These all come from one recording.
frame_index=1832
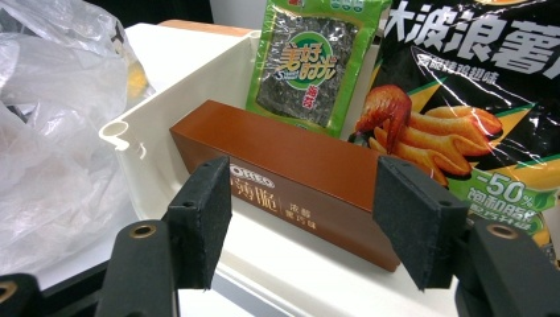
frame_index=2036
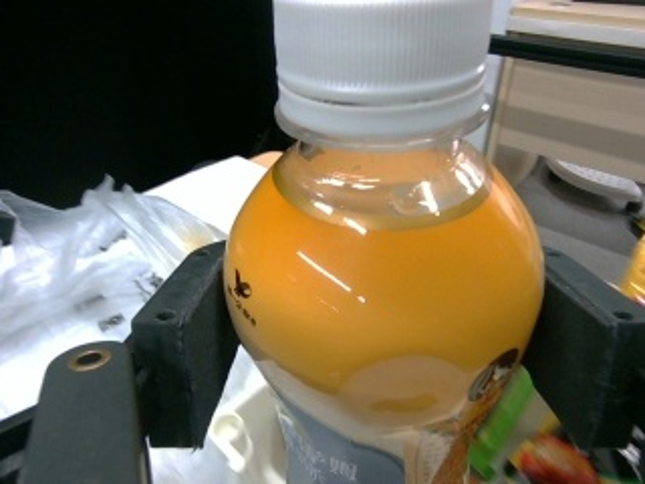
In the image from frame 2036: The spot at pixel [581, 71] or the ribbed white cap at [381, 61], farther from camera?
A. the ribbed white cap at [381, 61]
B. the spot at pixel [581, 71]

B

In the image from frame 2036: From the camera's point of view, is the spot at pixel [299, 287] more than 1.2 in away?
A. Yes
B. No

A

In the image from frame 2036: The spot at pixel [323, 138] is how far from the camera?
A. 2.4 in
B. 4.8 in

A

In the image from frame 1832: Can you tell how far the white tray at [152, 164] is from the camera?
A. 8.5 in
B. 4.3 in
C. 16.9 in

A

